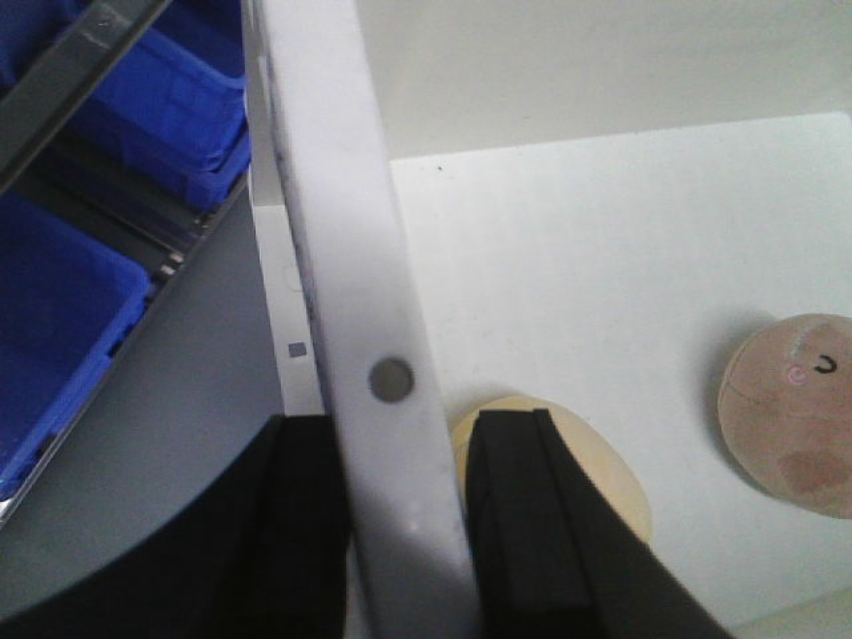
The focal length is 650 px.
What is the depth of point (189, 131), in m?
0.762
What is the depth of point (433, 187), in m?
0.343
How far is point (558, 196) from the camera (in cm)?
35.9
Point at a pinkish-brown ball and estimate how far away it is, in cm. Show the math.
Position in the image: (786, 396)
Opposite edges: (784, 320), (784, 498)
Span in the image = 498 - 320 = 178 px
Physical span ~ 8.4 cm
Depth = focal length * physical span / span in the image = 650 * 8.4 / 178 = 30.7 cm
